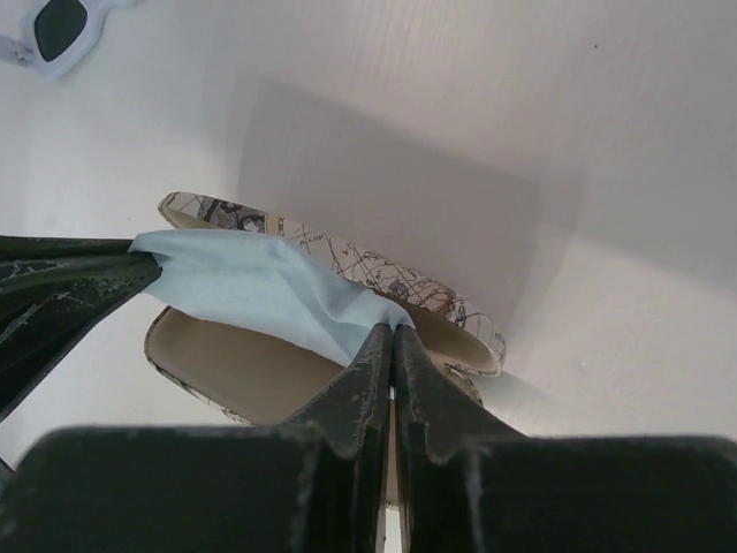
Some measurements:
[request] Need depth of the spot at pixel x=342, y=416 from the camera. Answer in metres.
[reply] 0.082
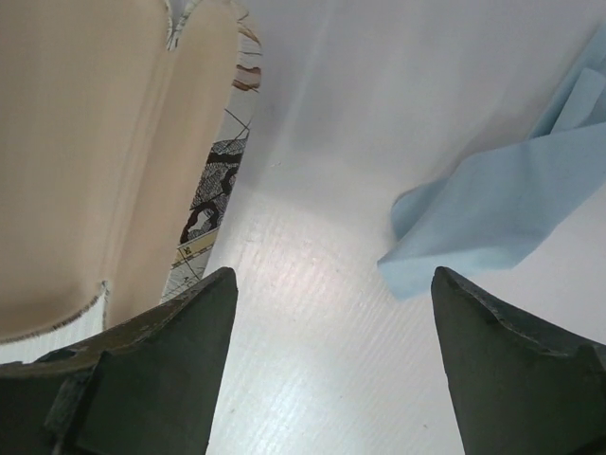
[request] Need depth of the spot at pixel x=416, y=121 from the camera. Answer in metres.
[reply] 0.161
